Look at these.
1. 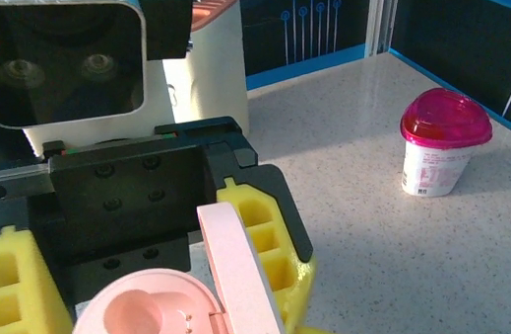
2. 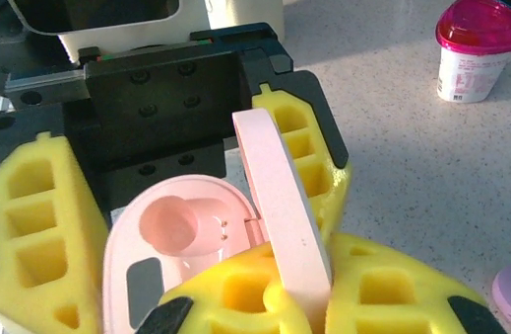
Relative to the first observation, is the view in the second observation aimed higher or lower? lower
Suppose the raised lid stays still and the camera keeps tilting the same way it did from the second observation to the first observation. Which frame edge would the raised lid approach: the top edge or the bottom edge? the bottom edge
